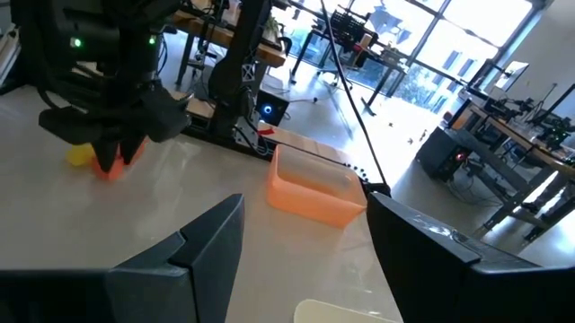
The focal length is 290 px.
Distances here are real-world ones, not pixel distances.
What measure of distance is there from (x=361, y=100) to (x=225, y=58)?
3971mm

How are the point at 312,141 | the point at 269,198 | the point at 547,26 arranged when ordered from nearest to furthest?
the point at 269,198 → the point at 312,141 → the point at 547,26

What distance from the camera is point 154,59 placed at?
0.339 metres

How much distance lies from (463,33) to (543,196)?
8.113ft

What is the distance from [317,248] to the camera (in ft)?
1.606

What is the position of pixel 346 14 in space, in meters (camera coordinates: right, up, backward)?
(0.751, 1.790, -3.609)

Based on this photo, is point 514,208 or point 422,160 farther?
point 422,160

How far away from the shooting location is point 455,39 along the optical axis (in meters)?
4.148

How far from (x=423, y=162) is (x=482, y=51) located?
2.246 metres

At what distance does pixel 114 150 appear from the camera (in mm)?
388

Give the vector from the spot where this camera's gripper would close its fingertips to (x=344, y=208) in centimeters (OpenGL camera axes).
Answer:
(9.5, -7.0, -41.7)

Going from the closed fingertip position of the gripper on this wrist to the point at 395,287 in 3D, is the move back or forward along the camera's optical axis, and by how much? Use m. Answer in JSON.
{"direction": "back", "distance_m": 0.021}

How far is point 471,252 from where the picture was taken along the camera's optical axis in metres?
0.065

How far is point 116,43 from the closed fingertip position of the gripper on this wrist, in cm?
30.4

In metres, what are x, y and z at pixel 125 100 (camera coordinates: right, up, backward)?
(-0.188, 0.068, -0.341)

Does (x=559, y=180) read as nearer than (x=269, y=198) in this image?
No

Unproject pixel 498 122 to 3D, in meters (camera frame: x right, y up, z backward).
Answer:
(2.164, 0.374, -2.952)

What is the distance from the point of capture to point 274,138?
0.699 meters

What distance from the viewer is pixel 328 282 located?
0.442 m

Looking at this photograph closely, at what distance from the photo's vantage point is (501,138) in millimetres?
3235

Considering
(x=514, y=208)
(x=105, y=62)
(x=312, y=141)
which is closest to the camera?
(x=105, y=62)

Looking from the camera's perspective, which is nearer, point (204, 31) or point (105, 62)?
point (105, 62)

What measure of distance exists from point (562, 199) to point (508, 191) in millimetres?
495

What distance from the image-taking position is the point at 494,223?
2730mm

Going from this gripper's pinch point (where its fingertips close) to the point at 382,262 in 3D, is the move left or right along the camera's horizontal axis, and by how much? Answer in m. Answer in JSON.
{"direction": "right", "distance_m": 0.021}

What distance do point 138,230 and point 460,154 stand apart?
337.0cm

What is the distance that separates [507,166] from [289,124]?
218.2 centimetres
